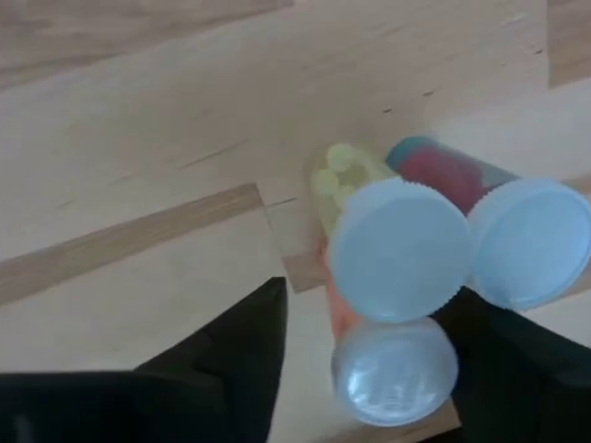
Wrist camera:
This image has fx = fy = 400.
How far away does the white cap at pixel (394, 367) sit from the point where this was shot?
~2.9 in.

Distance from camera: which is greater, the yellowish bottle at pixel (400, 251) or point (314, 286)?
Point (314, 286).

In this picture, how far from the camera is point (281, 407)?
~6.3 in.

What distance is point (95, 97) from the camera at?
~4.3 in.

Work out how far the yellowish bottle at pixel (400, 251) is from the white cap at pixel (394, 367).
~0.9 in.

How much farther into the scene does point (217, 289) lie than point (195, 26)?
~1.2 in.

